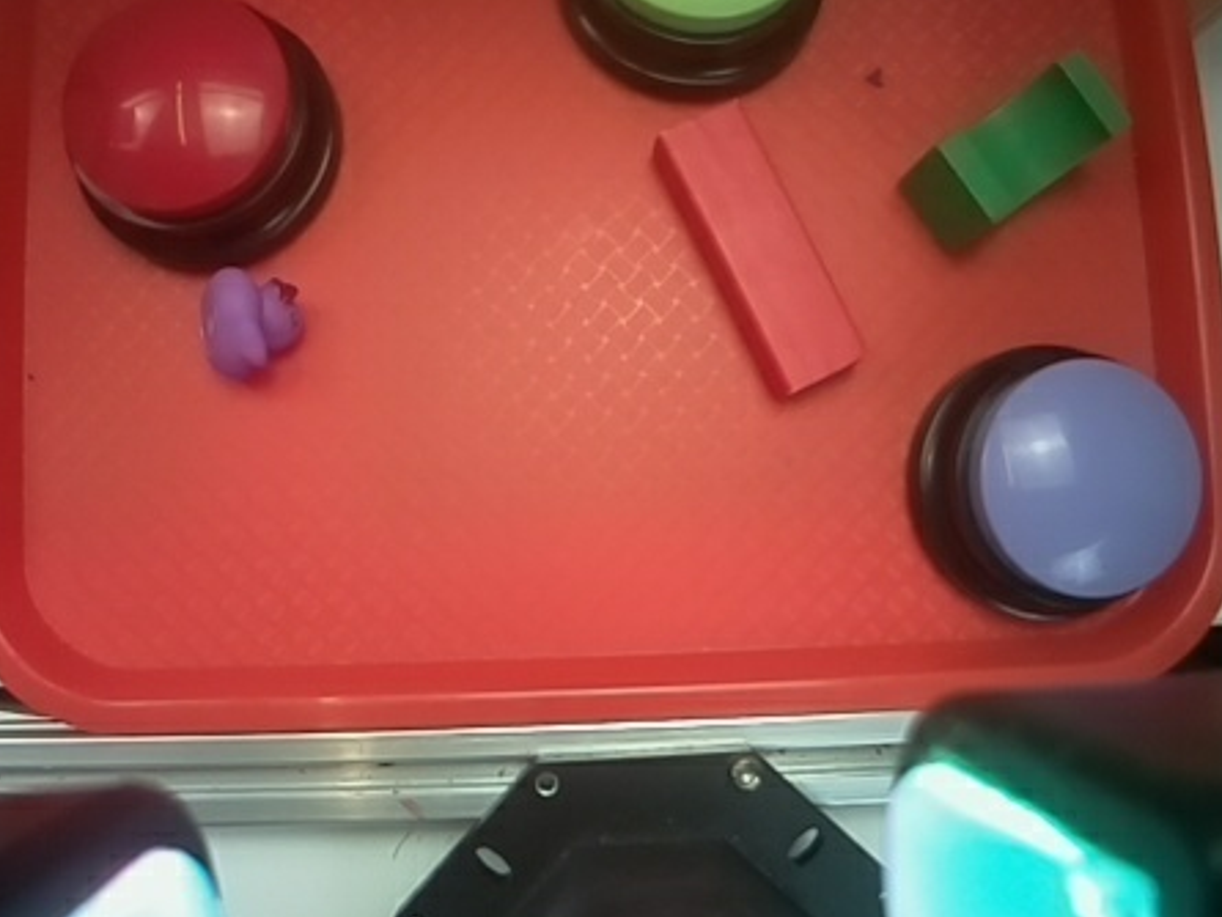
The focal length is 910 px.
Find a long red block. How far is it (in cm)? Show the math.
Position in the image: (756, 248)
Edges: (691, 123), (826, 381)
Apparent size = sqrt((826 - 691)^2 + (381 - 123)^2) = 291 px
True size ≈ 9.3 cm
Distance = focal length * true size / apparent size = 910 * 9.3 / 291 = 29.1 cm
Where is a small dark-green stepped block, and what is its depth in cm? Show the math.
Position in the image: (1017, 152)
Edges: (920, 219), (1114, 85)
Apparent size = sqrt((1114 - 920)^2 + (219 - 85)^2) = 236 px
True size ≈ 7.1 cm
Distance = focal length * true size / apparent size = 910 * 7.1 / 236 = 27.4 cm
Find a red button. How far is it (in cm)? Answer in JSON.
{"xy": [179, 94], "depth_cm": 26.5}
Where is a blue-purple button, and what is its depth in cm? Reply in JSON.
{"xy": [1086, 473], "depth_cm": 26.1}
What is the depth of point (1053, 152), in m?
0.281
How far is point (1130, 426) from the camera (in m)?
0.262
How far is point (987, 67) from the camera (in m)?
0.304
